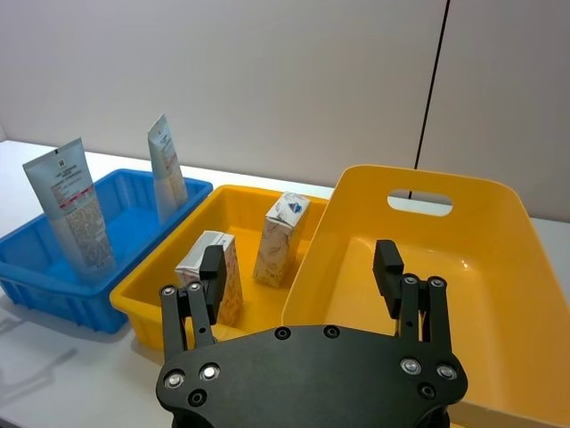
I'm checking: the large yellow bin at 462,267 further than 40 inches from the camera?
(a) Yes
(b) No
(b) No
What's the depth to the point at 294,117?
(a) 5 inches
(b) 11 inches
(c) 23 inches
(c) 23 inches
Say the depth of the point at 143,132.
(a) 4 inches
(b) 7 inches
(c) 28 inches
(d) 14 inches
(c) 28 inches
Please determine how far apart the point at 133,123 and the large yellow bin at 462,267 are.
(a) 224 inches
(b) 109 inches
(c) 52 inches
(d) 25 inches
(d) 25 inches
Is the point at 176,246 less than 11 inches from the camera?
(a) Yes
(b) No
(b) No
Judging by depth only, is the point at 50,193 nearer to the viewer than the point at 305,22?
(a) Yes
(b) No
(a) Yes
Which is closest to the camera between the point at 133,123 and the point at 56,332?
(a) the point at 56,332
(b) the point at 133,123
(a) the point at 56,332
Straight-line distance, the point at 305,22 to the point at 143,132?
(a) 31 inches
(b) 22 inches
(c) 44 inches
(d) 16 inches
(d) 16 inches
